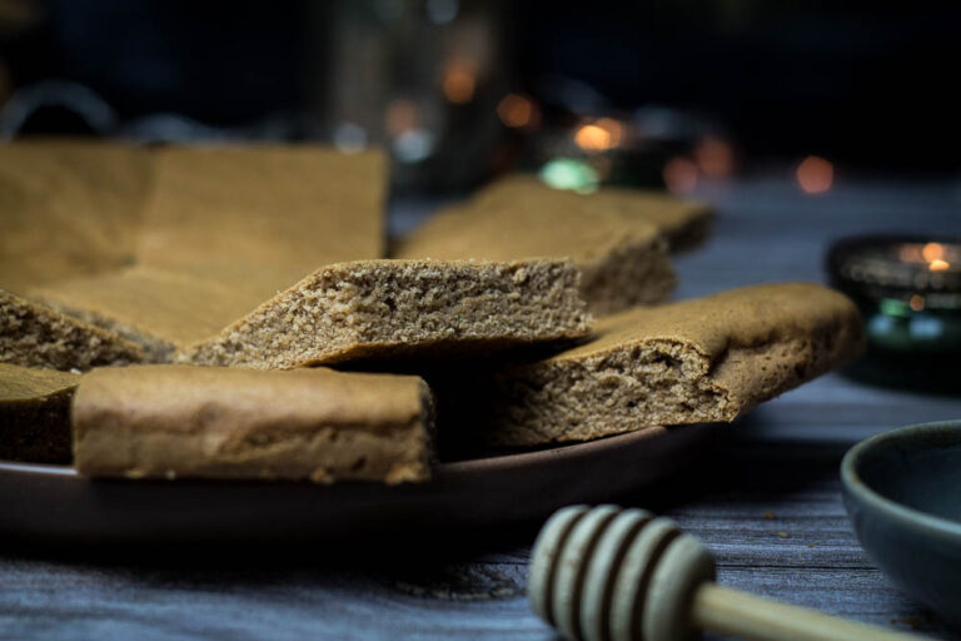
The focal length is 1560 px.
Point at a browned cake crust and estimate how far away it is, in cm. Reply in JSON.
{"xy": [406, 313], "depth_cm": 30.6}
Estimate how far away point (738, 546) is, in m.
0.313
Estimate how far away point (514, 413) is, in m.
0.324
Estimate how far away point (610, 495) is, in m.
0.316
